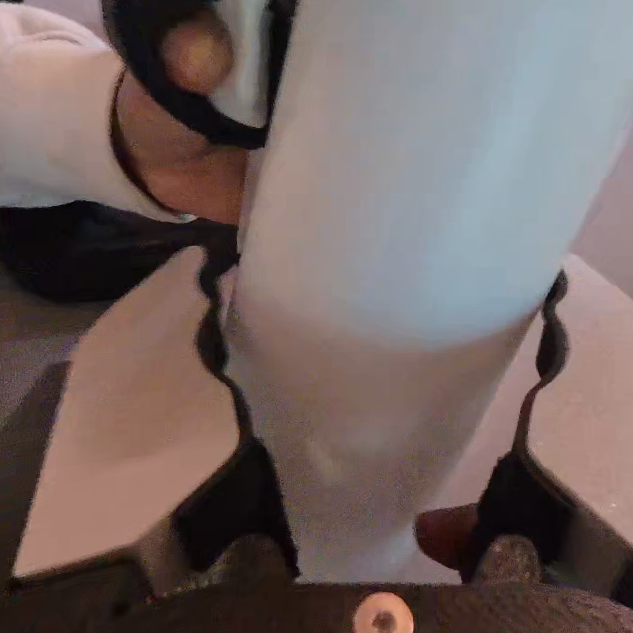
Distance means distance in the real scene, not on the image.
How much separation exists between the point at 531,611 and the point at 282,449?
0.075 metres

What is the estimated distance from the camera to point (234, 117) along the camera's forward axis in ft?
0.362

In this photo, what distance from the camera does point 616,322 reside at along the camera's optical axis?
0.091 m

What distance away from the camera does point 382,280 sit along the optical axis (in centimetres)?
8.8

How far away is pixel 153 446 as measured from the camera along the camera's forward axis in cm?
7.8

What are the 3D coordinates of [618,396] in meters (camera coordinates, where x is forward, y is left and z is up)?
(0.077, -0.050, -0.013)

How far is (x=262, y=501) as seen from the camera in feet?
0.415

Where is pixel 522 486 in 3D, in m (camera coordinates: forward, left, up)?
(0.070, -0.030, -0.024)

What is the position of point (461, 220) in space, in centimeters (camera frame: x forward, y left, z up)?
(8.0, -2.5, 1.6)

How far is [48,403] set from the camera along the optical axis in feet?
0.284

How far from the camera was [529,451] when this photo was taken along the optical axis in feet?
0.232

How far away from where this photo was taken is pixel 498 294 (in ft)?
0.298

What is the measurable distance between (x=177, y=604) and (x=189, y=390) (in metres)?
0.035

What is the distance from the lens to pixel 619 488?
65 mm
